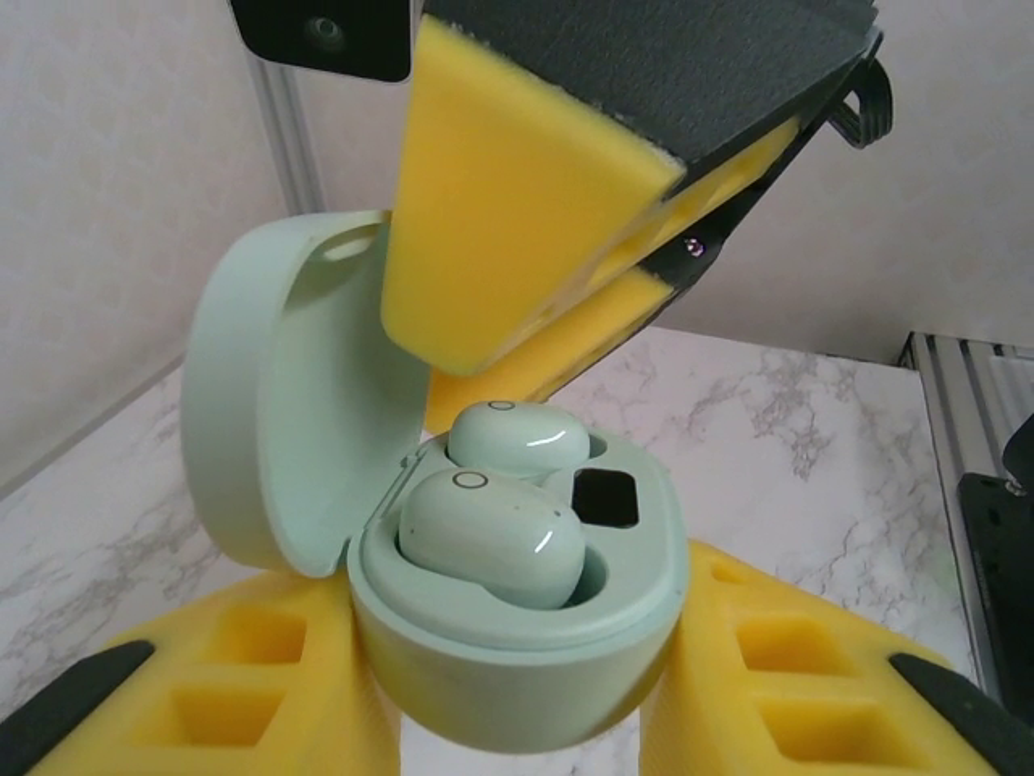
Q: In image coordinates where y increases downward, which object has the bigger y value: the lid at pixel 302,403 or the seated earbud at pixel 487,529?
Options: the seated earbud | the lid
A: the seated earbud
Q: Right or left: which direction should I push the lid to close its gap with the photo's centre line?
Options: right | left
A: right
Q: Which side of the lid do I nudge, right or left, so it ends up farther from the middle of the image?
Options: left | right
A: right
